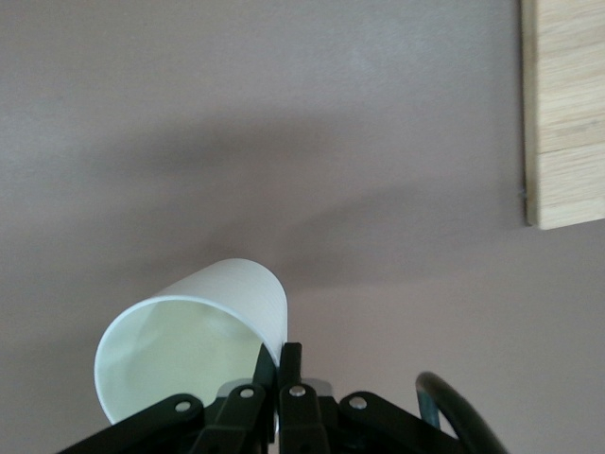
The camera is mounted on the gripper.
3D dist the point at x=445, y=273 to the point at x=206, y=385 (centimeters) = 18.9
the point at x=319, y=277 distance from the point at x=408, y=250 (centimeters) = 7.0
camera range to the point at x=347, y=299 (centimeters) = 28.6
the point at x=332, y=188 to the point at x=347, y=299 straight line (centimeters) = 8.9
